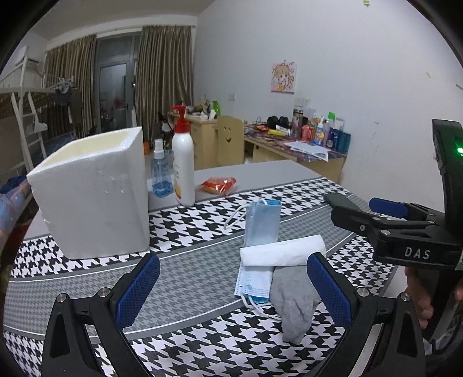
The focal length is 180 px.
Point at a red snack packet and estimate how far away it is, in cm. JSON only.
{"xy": [218, 185], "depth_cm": 40.3}
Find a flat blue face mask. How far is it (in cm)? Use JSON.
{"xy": [254, 282], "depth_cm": 19.9}
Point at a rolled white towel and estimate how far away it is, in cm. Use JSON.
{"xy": [284, 251], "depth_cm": 21.3}
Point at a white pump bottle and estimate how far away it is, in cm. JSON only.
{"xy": [183, 162], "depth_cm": 31.0}
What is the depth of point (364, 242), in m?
0.288
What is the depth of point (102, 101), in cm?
241.8
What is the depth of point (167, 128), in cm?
275.5
